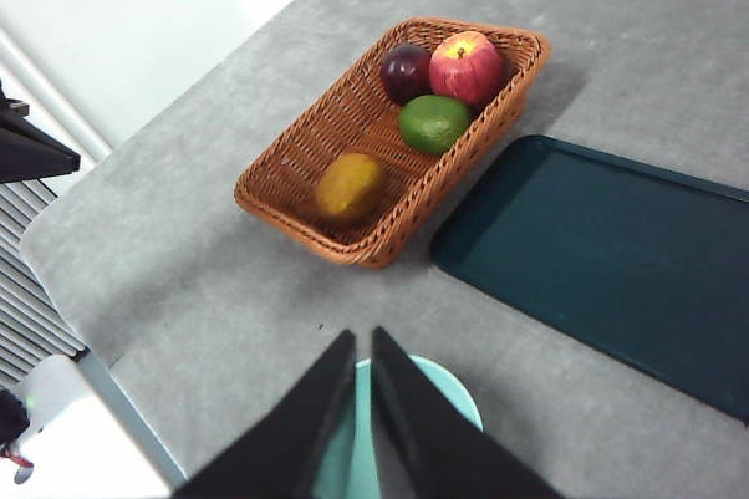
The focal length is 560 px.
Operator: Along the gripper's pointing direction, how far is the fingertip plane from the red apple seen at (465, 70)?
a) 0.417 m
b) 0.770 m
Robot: a)
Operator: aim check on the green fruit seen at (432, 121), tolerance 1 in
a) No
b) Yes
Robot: a)
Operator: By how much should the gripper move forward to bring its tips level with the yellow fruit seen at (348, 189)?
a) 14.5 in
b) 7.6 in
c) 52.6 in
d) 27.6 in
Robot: a)
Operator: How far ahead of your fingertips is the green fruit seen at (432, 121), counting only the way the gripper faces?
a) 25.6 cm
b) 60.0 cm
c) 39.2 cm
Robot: c)
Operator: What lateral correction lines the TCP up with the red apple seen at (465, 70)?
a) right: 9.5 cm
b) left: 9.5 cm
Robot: a)
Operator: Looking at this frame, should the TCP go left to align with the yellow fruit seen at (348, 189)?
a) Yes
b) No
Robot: a)
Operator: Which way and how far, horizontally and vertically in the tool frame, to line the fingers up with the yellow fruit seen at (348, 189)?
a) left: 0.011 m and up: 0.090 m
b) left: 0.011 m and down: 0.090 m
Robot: b)
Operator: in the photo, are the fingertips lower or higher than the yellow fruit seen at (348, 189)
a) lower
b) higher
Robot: a)
